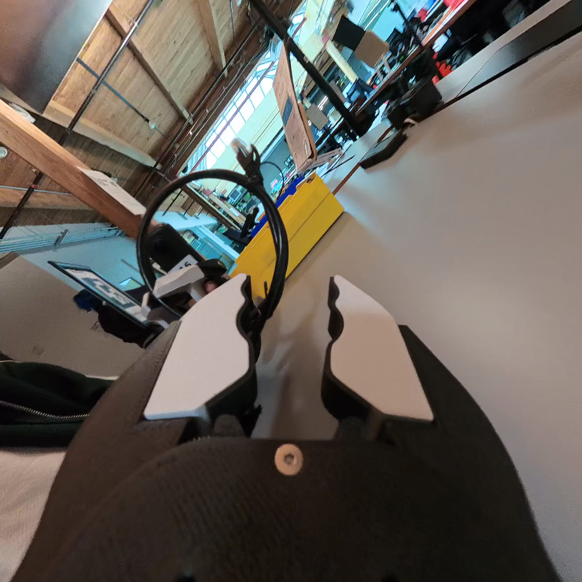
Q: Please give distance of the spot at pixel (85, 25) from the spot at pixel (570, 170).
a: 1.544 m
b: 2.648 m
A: b
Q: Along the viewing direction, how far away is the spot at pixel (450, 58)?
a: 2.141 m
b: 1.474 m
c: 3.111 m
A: a
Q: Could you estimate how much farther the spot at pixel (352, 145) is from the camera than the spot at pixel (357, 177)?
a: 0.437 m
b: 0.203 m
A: a
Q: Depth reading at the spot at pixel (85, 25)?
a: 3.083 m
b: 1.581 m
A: b
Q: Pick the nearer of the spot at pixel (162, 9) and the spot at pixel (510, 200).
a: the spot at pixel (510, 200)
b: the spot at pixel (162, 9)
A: a
